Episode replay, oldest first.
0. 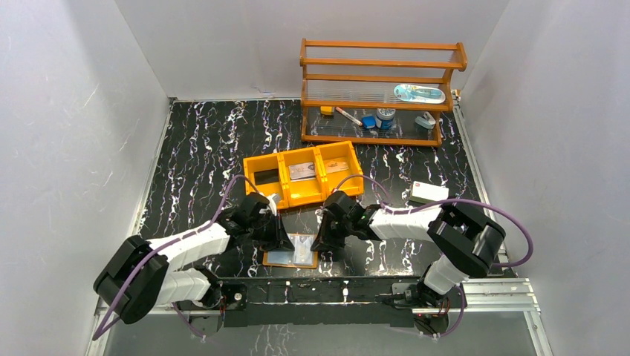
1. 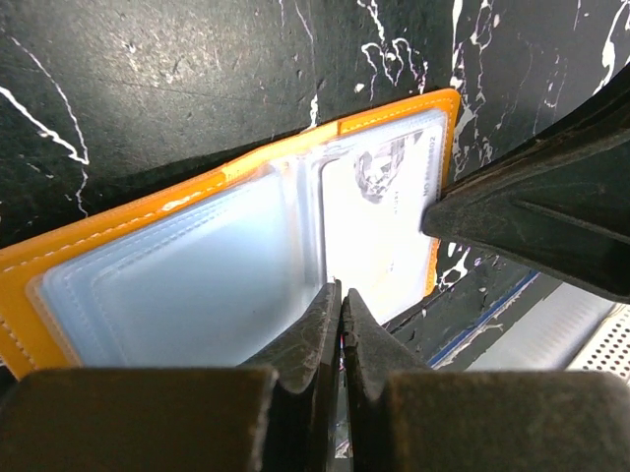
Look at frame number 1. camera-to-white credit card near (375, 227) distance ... 16.0 centimetres.
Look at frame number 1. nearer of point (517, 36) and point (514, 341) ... Point (517, 36).
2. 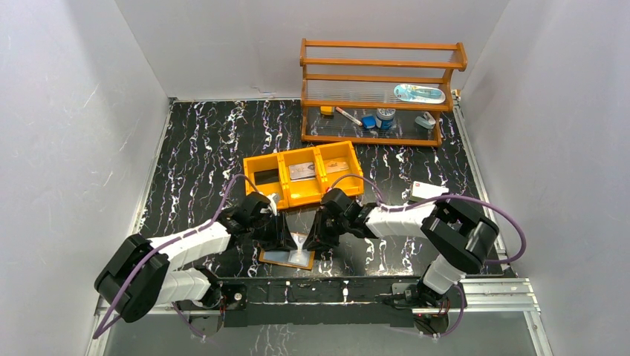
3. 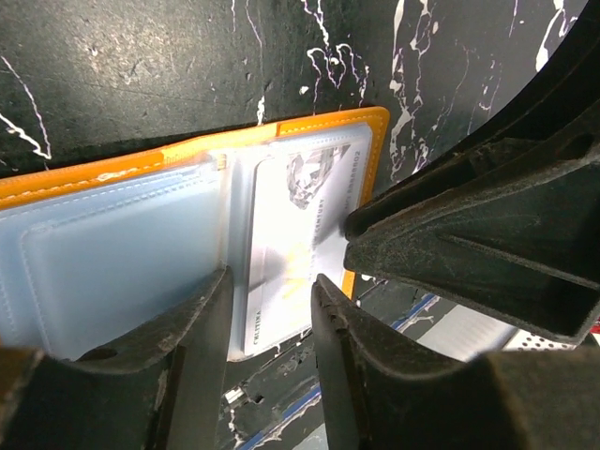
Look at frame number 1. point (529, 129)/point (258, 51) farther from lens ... Point (529, 129).
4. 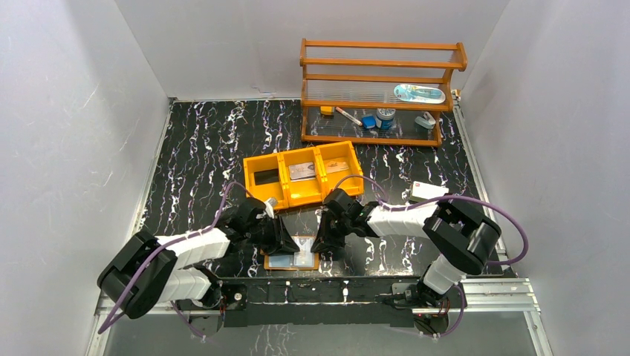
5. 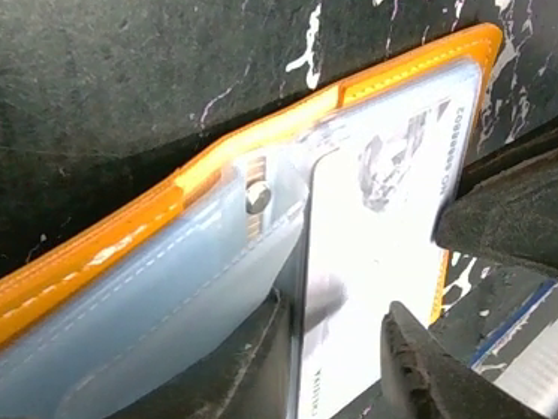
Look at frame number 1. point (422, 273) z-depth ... 19.8 centimetres.
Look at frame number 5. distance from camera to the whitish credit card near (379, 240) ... 15.7 centimetres.
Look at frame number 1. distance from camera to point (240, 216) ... 12.3 centimetres.
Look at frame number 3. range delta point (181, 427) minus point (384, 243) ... -7.4 centimetres.
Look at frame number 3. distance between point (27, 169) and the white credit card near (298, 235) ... 9.8 centimetres.
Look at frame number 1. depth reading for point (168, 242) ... 11.3 centimetres.
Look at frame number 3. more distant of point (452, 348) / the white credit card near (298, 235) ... Point (452, 348).
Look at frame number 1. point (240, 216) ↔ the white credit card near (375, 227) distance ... 5.7 centimetres.
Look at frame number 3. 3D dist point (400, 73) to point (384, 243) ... 7.2 centimetres.
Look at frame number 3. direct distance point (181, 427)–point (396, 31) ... 14.8 centimetres.
